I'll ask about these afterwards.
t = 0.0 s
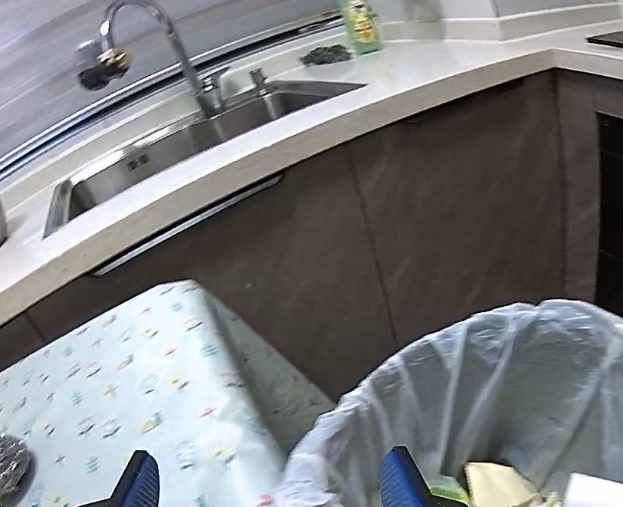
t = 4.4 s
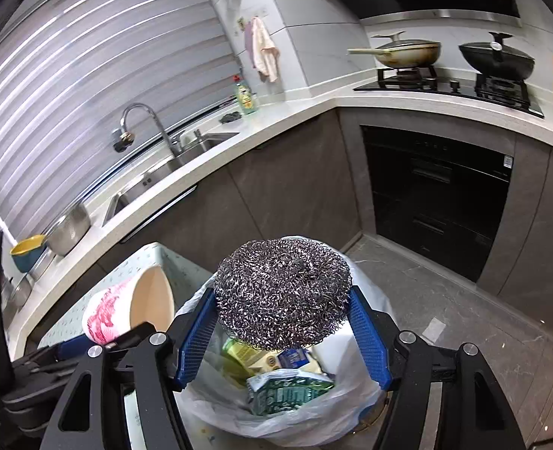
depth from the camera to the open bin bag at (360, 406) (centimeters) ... 18.9
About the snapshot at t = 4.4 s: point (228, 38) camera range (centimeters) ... 102.0
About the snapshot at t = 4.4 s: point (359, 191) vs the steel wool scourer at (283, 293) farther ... point (359, 191)
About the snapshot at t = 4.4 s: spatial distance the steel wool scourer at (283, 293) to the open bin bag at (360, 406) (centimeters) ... 20.9
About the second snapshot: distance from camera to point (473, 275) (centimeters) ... 70.6
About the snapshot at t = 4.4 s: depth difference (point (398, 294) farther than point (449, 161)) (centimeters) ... 34.7
